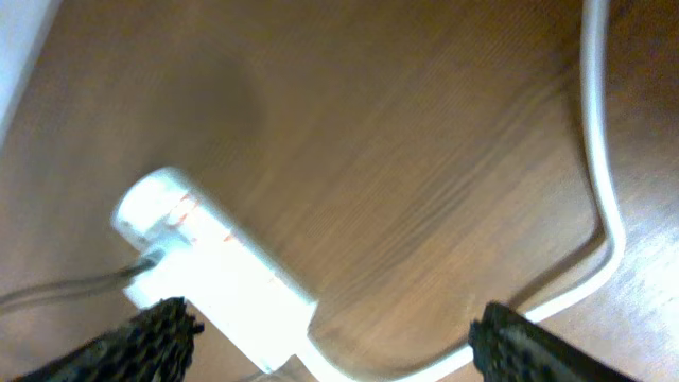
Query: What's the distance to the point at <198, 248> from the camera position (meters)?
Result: Roughly 0.288 m
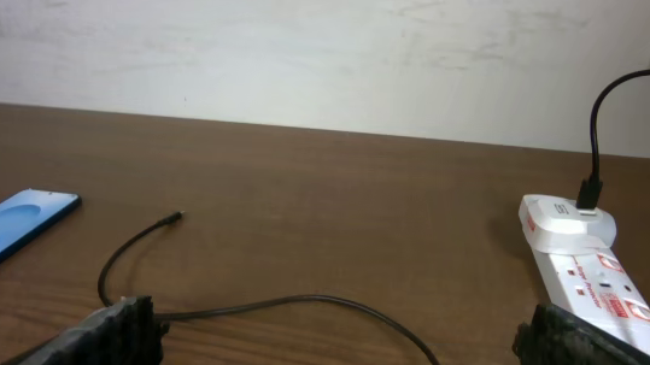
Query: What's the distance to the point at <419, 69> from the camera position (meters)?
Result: Roughly 0.564 m
